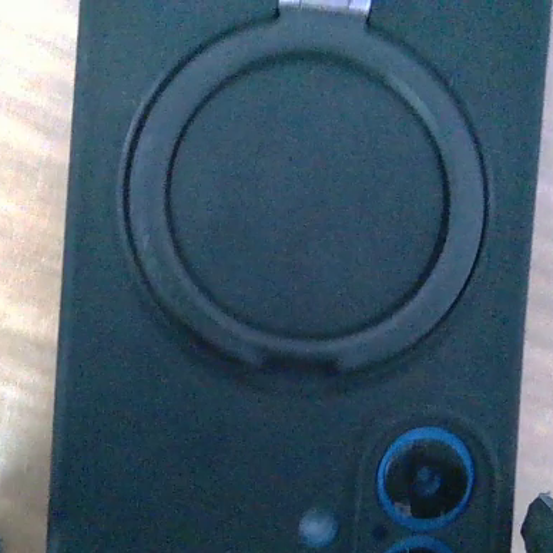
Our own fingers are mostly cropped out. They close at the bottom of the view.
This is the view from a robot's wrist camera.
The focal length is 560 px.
* **fingertips to the plain black case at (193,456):** Left by 1.1cm, then up by 1.8cm, then back by 0.1cm.
